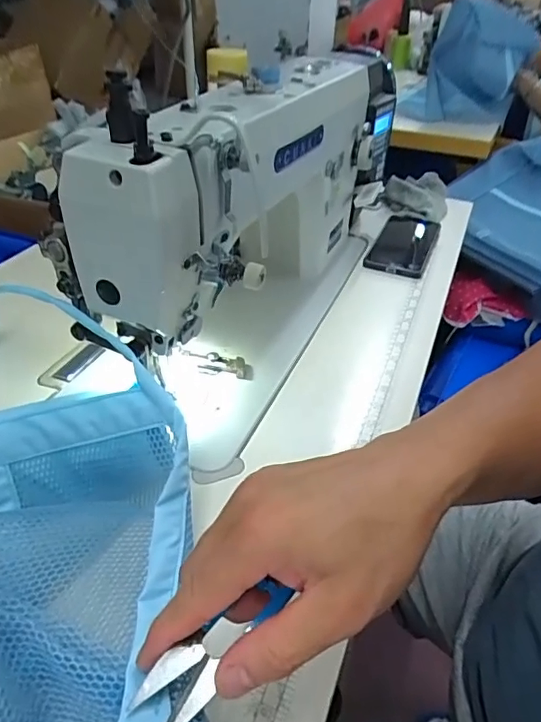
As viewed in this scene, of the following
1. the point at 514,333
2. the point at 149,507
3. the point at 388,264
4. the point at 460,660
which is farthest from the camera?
the point at 514,333

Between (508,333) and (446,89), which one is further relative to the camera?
(446,89)

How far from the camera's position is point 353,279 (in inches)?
26.14

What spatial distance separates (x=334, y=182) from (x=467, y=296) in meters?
0.53

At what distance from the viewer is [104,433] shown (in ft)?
1.14

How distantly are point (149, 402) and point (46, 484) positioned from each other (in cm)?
9.0

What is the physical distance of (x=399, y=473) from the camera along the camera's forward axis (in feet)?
0.79

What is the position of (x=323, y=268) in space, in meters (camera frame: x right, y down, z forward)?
(0.069, -0.121, 0.670)

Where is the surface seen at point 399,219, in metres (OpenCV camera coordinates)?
(0.201, -0.220, 0.796)

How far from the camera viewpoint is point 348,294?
0.67 metres

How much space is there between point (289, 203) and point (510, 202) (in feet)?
2.88

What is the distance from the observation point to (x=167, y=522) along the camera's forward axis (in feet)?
0.98

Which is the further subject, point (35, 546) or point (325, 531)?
point (35, 546)

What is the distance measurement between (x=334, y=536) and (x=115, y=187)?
0.777 ft

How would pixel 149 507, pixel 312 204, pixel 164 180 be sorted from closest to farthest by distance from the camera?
pixel 164 180 → pixel 149 507 → pixel 312 204

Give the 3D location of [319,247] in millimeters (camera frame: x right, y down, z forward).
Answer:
(62, -143, 645)

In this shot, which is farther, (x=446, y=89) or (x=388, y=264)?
(x=446, y=89)

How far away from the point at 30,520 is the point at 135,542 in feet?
0.23

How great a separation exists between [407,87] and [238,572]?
2052mm

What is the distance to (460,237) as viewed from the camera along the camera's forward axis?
77.5 centimetres

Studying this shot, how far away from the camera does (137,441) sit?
348 millimetres

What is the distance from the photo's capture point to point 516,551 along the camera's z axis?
1.650 feet

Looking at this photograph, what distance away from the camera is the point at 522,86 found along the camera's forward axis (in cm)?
155.9
